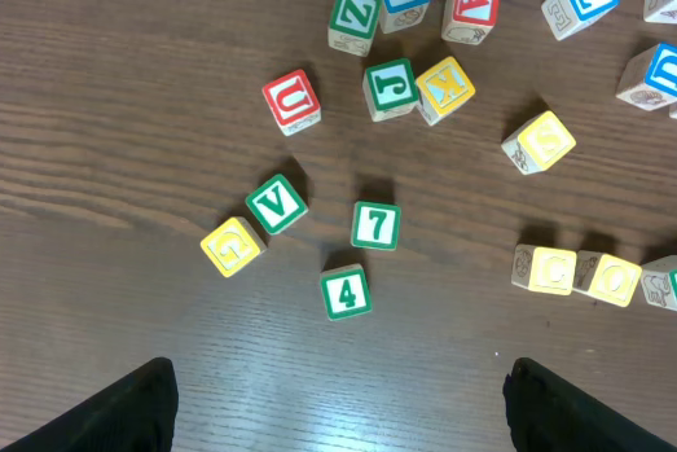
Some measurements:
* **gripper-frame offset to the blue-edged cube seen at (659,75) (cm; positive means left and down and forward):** -21.6, -4.4, 22.8
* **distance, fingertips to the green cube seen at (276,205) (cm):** 19.5
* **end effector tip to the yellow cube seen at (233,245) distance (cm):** 19.8
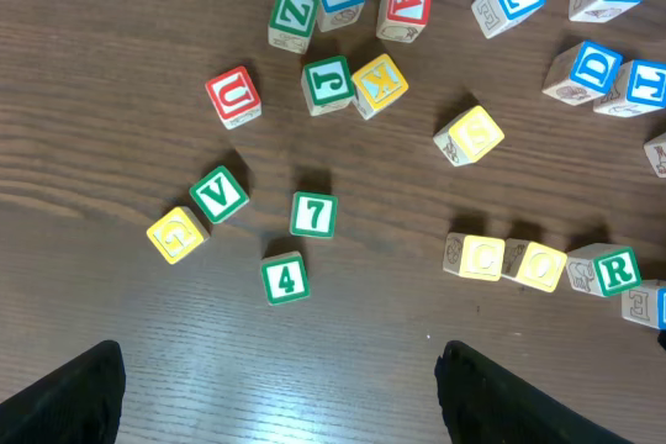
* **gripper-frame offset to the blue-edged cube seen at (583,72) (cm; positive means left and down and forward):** -21.6, -4.4, 22.8
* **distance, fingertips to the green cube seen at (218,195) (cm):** 19.5
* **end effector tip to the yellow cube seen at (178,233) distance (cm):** 19.9
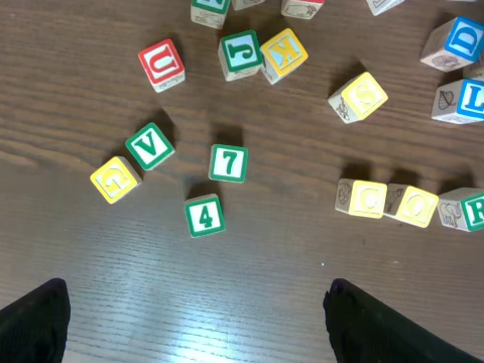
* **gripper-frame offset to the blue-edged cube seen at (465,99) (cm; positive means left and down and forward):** -22.9, -1.4, 20.7
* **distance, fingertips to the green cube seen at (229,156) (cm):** 19.1
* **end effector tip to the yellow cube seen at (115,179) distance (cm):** 19.6
